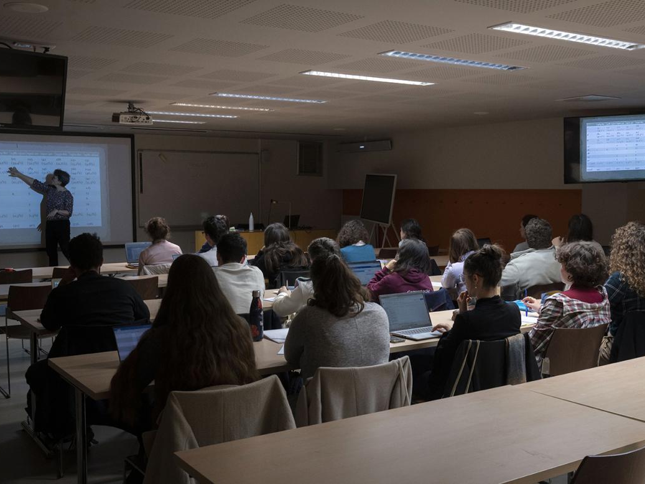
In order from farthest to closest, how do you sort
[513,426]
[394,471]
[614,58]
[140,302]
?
1. [614,58]
2. [140,302]
3. [513,426]
4. [394,471]

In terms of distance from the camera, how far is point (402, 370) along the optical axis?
9.24ft

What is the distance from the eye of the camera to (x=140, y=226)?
11286mm

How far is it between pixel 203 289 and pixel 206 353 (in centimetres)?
25

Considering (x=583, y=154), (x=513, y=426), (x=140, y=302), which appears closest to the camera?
(x=513, y=426)

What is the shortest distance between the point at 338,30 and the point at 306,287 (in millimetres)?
1503

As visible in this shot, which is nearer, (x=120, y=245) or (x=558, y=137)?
(x=558, y=137)

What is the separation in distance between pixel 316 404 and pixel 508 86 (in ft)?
14.0

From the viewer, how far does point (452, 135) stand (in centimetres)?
1014

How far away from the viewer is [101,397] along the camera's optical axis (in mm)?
2740

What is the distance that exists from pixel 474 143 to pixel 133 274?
5.20 metres

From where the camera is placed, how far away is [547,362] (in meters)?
3.62

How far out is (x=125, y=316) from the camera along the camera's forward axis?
12.5 ft

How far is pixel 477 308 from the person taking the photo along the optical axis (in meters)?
3.22

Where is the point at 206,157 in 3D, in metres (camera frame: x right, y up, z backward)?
(-2.02, 1.46, -11.83)

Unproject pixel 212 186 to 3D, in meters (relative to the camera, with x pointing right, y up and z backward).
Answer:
(-1.93, 0.97, -11.92)

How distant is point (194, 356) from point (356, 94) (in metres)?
4.51

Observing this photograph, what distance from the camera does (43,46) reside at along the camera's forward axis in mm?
4320

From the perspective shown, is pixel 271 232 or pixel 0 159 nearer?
pixel 271 232

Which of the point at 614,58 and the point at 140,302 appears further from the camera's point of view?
the point at 614,58

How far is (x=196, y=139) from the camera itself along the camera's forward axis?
11689mm

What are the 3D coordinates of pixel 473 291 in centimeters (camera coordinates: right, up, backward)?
(75, -25, -337)

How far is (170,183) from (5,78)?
736 centimetres
